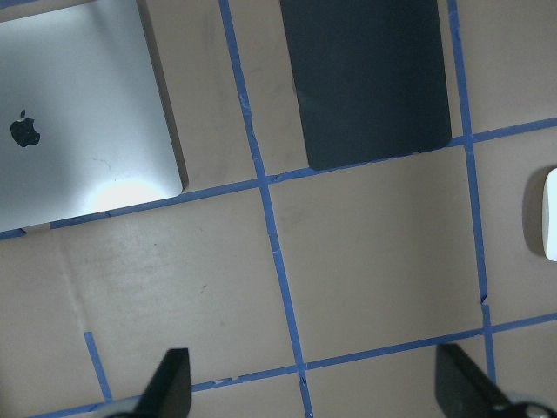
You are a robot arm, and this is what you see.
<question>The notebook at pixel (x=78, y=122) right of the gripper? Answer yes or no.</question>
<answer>no</answer>
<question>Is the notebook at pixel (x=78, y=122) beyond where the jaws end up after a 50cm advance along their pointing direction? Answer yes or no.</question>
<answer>no</answer>
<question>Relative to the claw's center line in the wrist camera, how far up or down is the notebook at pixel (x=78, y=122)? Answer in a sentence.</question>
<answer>For the arm to point straight at the notebook at pixel (x=78, y=122), its up/down shift in the gripper's own frame is 11.9cm up.</answer>
